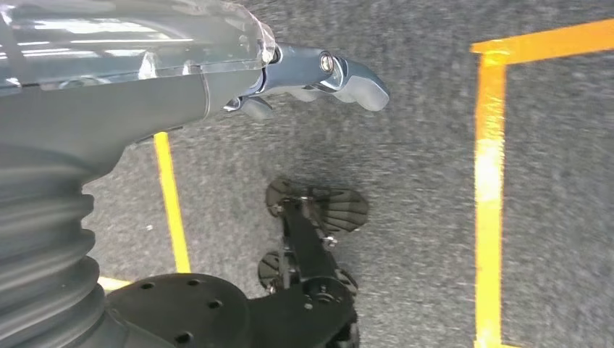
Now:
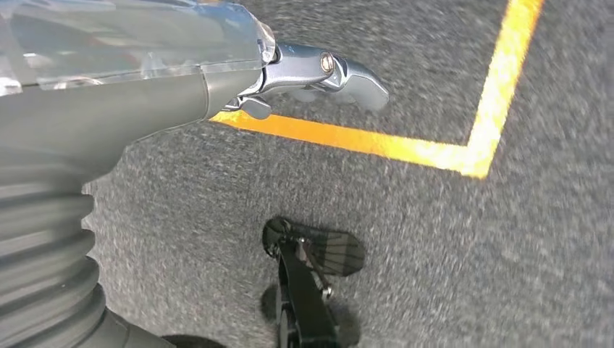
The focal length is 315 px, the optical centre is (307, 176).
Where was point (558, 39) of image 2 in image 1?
out of view
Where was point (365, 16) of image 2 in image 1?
out of view
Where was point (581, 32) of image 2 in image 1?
out of view
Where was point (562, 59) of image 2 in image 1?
out of view
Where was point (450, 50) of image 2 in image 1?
out of view
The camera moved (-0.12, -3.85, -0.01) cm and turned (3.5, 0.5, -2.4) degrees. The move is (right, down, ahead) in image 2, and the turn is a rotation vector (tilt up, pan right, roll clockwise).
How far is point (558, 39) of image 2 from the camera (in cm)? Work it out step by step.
Same point in image 1: out of view, so can't triangulate
Estimated depth: about 41.0 cm
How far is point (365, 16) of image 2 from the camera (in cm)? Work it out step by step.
Same point in image 1: out of view, so can't triangulate
Estimated depth: about 49.4 cm
